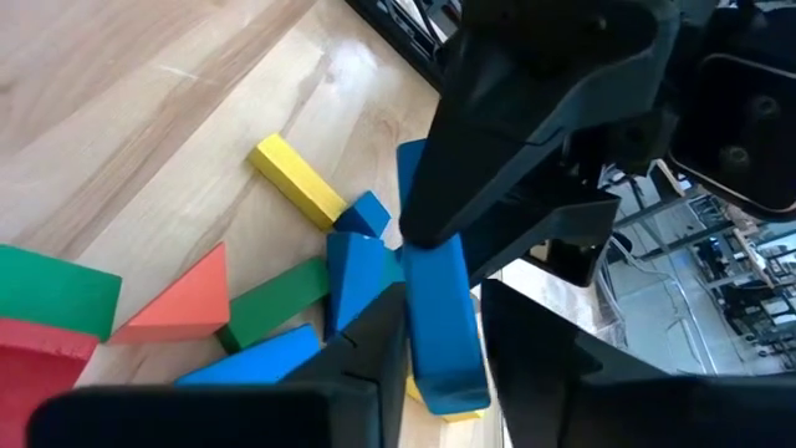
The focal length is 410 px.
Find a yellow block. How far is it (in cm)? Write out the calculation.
Pixel: (275, 157)
Edges: (259, 143), (336, 217)
Span in pixels = √((336 - 259)² + (217 - 143)²) = 107 px
True span ≈ 7.1 cm
Distance = focal length × true span / span in pixels = 410 × 7.1 / 107 = 27.2 cm
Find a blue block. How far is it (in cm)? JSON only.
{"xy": [261, 365], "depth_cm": 20.7}
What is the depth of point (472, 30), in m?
0.120
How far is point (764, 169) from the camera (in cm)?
12.3
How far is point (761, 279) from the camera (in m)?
3.419
